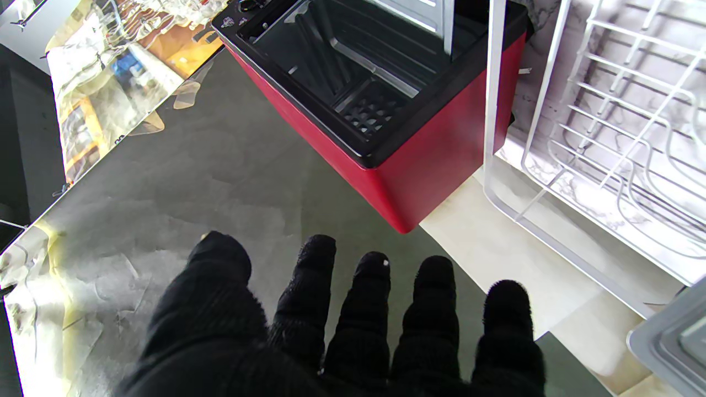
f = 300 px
Range to pixel <678, 302>, in centimeters?

17.2

Of the two, pixel <686, 308> and pixel <52, 315>, which one is farther back?

pixel <52, 315>

Depth reading at pixel <563, 84>, in centimeters?

27.5

Which is closer to the camera if you compare pixel <27, 88> and pixel <200, 87>?

pixel <200, 87>

Please report the distance between the lens and pixel <126, 220>. Measure in centimeters.

83.7

